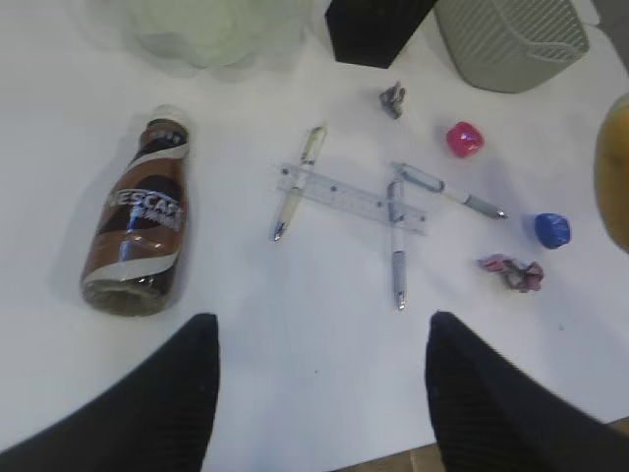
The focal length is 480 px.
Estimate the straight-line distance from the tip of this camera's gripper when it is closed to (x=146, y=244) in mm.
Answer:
221

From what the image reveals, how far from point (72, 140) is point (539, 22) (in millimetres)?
615

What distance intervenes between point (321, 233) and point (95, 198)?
18.9 cm

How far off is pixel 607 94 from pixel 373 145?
48.6 centimetres

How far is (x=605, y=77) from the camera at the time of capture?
79.5cm

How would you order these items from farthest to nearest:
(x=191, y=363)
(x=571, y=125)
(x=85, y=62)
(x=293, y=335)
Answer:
1. (x=571, y=125)
2. (x=85, y=62)
3. (x=293, y=335)
4. (x=191, y=363)

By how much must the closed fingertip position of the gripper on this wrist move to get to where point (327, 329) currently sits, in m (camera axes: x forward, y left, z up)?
(0.280, -0.008, -0.059)

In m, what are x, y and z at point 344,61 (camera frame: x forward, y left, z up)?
(0.557, -0.033, 0.182)

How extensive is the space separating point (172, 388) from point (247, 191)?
1.147ft

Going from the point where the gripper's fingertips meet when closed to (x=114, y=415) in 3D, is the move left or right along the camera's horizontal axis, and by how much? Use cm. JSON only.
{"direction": "left", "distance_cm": 3.3}

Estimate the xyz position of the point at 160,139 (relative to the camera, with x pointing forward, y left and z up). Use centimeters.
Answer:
(37.0, 11.8, 6.1)

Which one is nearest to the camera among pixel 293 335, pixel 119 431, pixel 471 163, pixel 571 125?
pixel 119 431

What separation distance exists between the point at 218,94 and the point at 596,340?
0.469m

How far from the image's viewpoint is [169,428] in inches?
3.28

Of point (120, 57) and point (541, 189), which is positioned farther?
point (541, 189)

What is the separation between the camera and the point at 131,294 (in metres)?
0.311

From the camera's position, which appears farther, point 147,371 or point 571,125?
point 571,125

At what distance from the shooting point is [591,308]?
1.777 feet

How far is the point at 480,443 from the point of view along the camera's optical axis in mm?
87

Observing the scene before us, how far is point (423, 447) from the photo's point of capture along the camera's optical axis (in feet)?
1.291

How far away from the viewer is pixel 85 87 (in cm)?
41.2

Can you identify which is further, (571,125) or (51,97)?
(571,125)

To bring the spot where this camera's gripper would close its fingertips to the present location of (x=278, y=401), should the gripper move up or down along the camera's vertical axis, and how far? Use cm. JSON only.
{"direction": "down", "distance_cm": 10.3}

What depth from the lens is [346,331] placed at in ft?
1.336

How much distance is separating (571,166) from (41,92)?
0.615m

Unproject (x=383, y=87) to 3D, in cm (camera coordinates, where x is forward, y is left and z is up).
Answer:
(56.9, -8.0, 15.6)

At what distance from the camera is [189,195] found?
40.5 cm
